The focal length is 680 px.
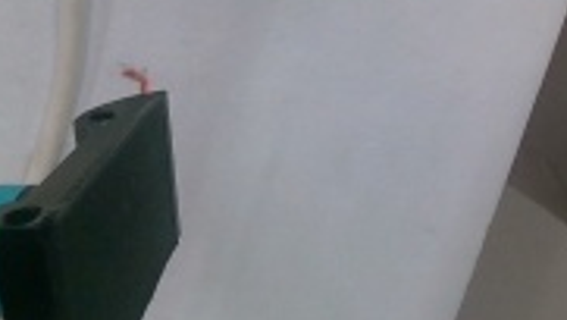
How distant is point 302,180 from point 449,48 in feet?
0.243

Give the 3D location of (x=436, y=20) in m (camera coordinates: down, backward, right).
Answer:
(-0.051, -0.243, 0.056)

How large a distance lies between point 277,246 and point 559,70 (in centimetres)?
23.5

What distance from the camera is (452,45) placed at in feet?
0.807

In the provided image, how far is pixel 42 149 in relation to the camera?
9.68 inches

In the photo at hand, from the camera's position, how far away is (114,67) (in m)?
0.242

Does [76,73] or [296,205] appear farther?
[296,205]

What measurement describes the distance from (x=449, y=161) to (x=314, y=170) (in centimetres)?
5.3

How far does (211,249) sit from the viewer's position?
0.267 metres

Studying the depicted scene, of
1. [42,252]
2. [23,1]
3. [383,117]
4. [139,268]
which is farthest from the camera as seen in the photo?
[383,117]

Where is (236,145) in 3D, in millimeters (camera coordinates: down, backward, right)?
(-5, -254, -17)

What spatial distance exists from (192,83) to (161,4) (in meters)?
0.029

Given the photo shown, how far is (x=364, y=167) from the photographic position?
259 millimetres

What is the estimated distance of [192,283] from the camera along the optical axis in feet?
0.889

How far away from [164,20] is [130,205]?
15.3 centimetres

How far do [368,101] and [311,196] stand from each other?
0.042 m

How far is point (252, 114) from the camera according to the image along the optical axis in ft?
0.821

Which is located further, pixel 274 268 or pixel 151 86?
pixel 274 268

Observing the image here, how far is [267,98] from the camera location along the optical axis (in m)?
0.249

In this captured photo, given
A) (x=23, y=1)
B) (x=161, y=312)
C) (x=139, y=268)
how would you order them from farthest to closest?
(x=161, y=312) > (x=23, y=1) > (x=139, y=268)

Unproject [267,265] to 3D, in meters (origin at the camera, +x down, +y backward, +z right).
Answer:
(0.041, -0.270, -0.005)

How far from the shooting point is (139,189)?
3.92 inches

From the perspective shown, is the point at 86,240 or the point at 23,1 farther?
the point at 23,1
